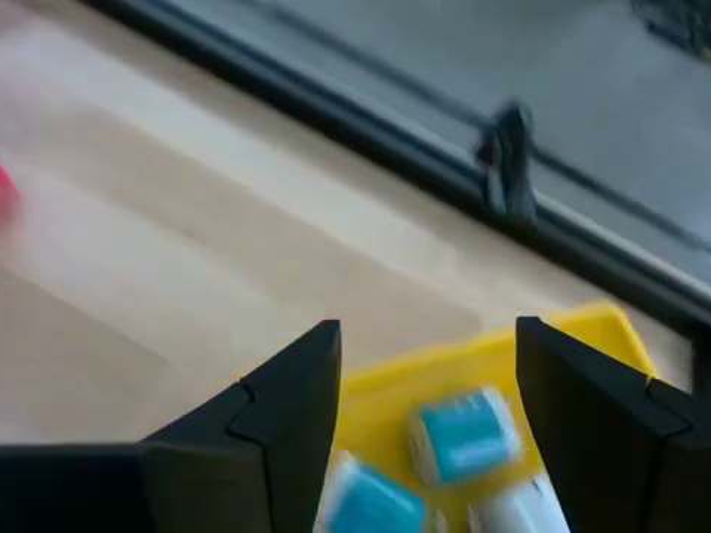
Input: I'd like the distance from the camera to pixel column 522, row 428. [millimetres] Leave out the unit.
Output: 204
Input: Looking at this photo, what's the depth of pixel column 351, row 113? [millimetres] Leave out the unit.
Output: 261
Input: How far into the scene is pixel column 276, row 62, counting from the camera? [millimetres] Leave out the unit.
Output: 264
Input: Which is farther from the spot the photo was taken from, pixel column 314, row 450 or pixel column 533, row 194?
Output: pixel column 533, row 194
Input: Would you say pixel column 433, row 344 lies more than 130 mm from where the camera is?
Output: Yes
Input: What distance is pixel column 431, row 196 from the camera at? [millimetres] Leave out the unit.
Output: 265
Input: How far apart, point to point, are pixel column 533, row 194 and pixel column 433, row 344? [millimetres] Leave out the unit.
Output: 98
